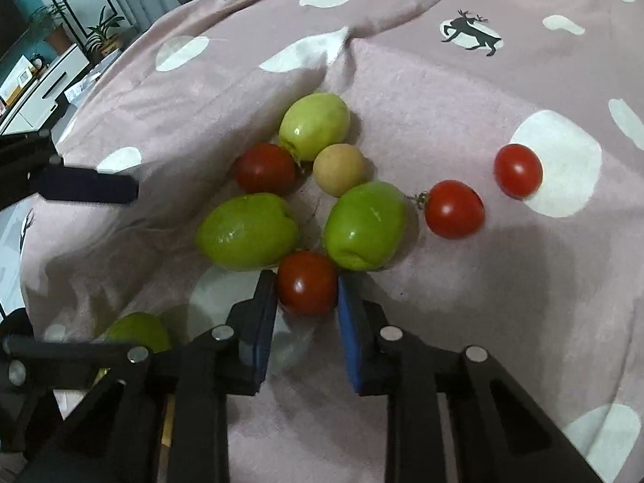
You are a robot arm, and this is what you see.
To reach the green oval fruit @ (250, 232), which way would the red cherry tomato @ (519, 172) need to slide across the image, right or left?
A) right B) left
B)

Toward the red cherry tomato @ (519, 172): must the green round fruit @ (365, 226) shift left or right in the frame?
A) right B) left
A)

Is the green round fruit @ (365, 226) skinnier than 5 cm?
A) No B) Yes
B)

